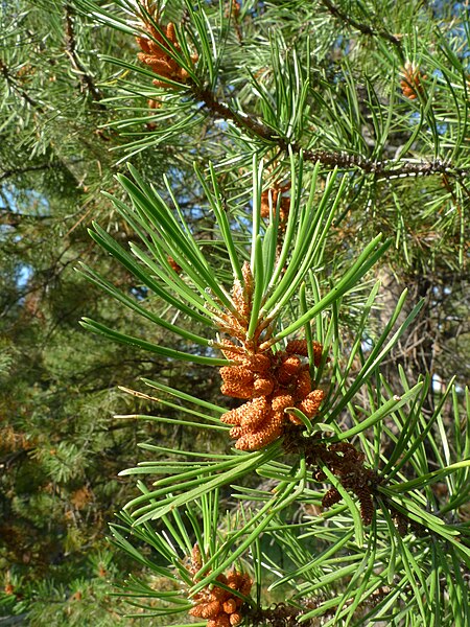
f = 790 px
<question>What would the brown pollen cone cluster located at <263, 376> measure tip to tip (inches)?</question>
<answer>1.9 inches</answer>
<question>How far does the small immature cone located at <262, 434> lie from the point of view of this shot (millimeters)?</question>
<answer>210 millimeters</answer>
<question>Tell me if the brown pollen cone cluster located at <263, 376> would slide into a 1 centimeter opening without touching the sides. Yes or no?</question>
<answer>no</answer>
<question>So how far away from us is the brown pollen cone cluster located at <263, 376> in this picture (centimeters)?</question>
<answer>21.6 centimeters</answer>
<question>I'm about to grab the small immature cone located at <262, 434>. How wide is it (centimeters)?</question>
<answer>0.5 centimeters</answer>
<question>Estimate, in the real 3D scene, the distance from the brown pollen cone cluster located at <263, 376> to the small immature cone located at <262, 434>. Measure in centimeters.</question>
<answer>1.6 centimeters</answer>
